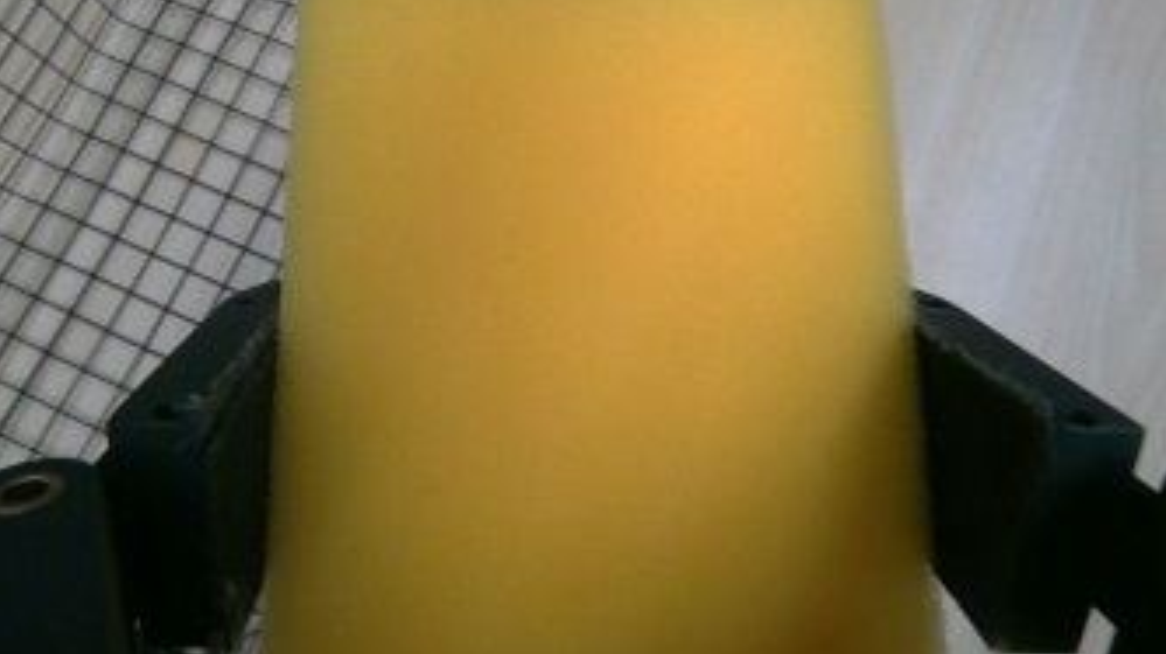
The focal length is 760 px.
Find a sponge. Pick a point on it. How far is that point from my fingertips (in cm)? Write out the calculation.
Where the fingertips would meet: pixel (580, 316), depth ≈ 11.2 cm
Sponge: pixel (593, 327), depth ≈ 7.7 cm
Forward = object depth - fingertip depth = 7.7 - 11.2 = -3.5 cm
Right of the fingertips ≈ -0.2 cm
Down from the fingertips ≈ -0.1 cm
Straight-line distance = √(forward² + right² + down²) = √((-3.5)² + (-0.2)² + (-0.1)²) = 3.5 cm
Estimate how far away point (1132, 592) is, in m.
0.06
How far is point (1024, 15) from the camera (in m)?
0.24
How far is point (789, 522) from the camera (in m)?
0.07
